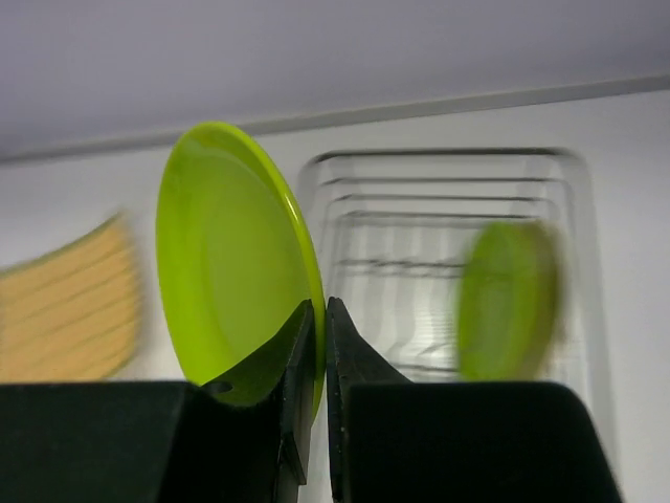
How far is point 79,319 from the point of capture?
0.498m

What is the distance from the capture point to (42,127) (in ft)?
2.338

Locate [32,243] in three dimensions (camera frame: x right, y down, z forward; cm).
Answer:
(-45.3, -1.6, 60.9)

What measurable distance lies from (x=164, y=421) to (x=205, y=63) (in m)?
0.611

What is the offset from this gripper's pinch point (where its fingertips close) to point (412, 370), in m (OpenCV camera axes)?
(0.082, 0.098, 0.271)

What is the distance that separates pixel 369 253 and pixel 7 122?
2.268 feet

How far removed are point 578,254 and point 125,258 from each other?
0.523 meters

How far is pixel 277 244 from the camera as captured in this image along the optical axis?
18.4 cm

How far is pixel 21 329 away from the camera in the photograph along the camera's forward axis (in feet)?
1.668

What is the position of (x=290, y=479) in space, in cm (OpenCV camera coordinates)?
(-0.7, 3.6, 6.5)

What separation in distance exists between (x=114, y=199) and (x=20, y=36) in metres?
0.233

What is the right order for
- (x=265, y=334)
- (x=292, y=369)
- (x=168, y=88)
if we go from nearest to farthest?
(x=292, y=369) < (x=265, y=334) < (x=168, y=88)

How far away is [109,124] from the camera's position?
2.255ft

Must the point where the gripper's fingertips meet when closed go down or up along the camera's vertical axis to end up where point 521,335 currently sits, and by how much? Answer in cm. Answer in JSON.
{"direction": "down", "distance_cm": 4.0}

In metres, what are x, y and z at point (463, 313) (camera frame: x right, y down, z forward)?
(0.124, 0.058, 0.406)

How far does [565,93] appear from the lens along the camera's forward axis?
50.3 centimetres

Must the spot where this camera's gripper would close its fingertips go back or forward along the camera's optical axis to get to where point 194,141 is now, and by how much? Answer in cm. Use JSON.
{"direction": "forward", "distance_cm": 4.6}

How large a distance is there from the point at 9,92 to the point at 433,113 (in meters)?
0.651

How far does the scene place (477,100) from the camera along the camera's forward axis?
0.532 metres

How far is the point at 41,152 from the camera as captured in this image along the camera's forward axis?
27.14 inches

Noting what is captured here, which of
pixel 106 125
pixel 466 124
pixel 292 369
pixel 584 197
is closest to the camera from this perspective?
pixel 292 369

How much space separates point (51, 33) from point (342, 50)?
0.377 meters

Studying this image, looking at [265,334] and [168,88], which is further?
[168,88]

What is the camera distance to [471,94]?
0.542 m

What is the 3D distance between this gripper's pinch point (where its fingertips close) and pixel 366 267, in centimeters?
32.8

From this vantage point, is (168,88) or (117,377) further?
(168,88)

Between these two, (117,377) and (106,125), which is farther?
(106,125)
